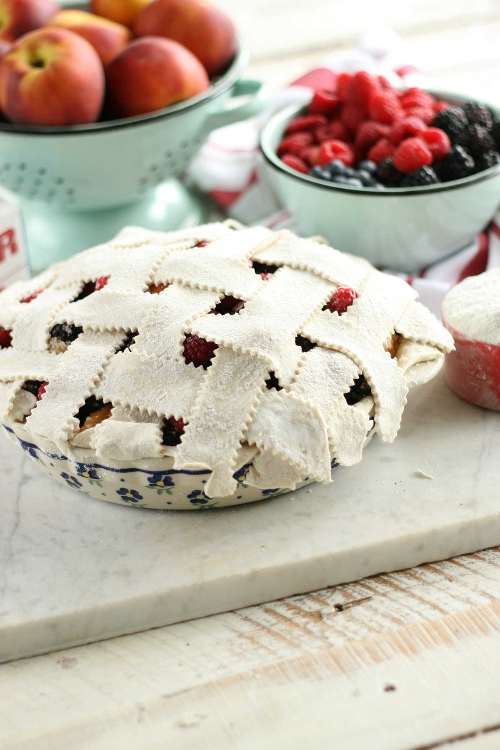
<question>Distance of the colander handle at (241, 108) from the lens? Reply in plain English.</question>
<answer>The camera is 84.3 cm from the colander handle at (241, 108).</answer>
